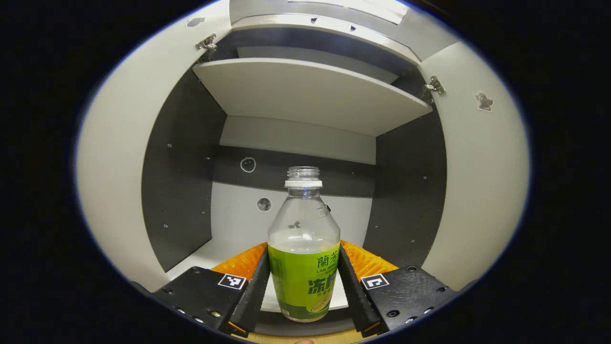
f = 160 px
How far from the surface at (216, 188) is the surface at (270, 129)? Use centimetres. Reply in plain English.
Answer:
The surface at (270, 129) and the surface at (216, 188) sit about 23.7 cm from each other.
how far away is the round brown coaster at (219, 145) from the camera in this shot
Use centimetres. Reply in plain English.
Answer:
There isn't a round brown coaster in this view.
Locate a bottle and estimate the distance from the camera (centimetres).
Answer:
(304, 267), 9.2 cm
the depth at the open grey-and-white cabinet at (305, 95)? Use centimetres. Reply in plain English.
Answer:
The open grey-and-white cabinet at (305, 95) is at a depth of 27.3 cm.
